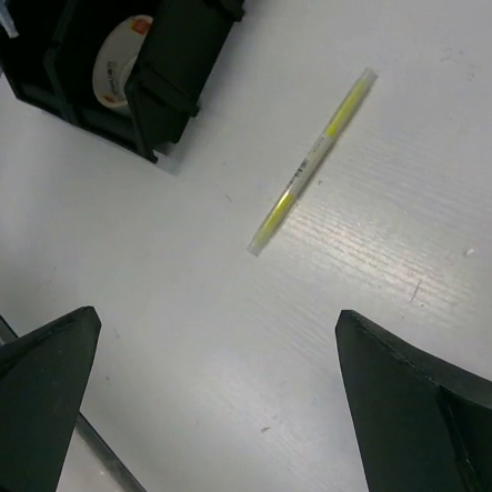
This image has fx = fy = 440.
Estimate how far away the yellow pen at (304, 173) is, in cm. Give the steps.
Physical span ~ 15.5 cm
Endpoints: (252, 253), (372, 71)
Span in pixels = sqrt((372 - 252)**2 + (253 - 71)**2) = 218 px
Distance from the camera = focal length * physical span / span in pixels = 440 * 15.5 / 218 = 31.3 cm
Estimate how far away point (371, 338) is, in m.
0.113
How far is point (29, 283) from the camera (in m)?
0.477
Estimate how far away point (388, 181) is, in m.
0.286
